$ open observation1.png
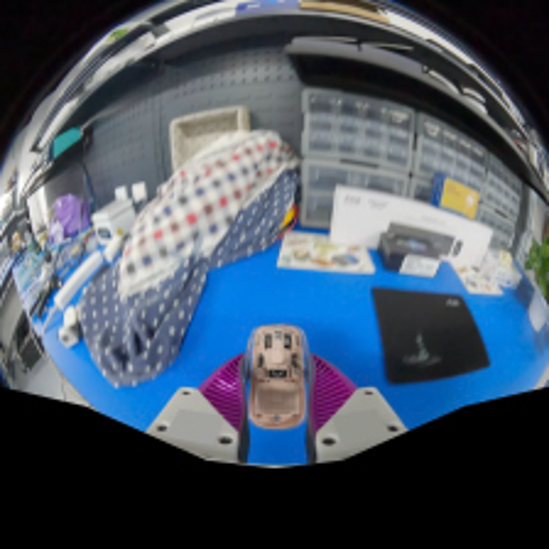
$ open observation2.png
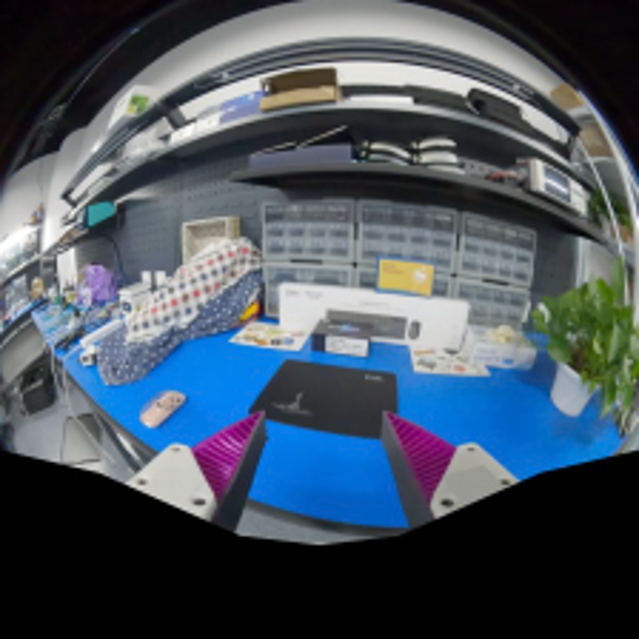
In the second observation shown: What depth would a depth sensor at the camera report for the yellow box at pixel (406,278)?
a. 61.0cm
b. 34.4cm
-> a.
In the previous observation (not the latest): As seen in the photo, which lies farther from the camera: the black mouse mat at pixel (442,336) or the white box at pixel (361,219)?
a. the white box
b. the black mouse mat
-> a.
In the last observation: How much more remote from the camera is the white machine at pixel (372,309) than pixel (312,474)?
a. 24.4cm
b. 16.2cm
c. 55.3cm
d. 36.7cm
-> d.
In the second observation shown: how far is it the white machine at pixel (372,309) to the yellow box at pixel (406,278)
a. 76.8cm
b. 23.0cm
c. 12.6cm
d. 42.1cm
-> c.
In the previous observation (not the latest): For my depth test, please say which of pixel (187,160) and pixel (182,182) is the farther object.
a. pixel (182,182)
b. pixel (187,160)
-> b.
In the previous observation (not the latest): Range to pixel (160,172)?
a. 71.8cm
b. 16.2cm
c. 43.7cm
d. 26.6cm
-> a.
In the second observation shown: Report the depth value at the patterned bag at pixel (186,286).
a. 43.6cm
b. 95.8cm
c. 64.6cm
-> c.
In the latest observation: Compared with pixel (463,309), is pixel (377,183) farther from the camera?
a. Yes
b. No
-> a.
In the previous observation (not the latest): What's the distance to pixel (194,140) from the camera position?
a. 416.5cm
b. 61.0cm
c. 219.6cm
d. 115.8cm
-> b.
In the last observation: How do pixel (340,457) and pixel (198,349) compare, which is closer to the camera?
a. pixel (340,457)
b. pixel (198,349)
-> a.
